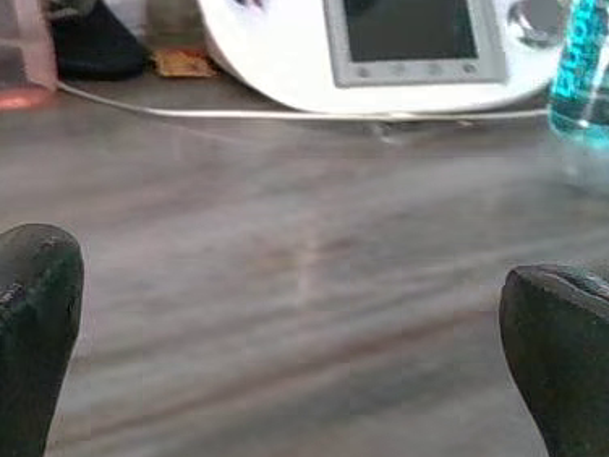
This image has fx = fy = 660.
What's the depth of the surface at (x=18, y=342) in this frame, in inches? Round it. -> Approximately 3in.
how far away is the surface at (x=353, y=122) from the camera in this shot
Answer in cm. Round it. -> About 47cm.
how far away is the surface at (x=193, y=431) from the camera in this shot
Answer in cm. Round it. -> About 20cm from the camera.
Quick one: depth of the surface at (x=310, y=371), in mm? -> About 228mm from the camera.
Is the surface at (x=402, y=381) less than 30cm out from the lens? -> yes
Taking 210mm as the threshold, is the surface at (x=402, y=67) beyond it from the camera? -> yes
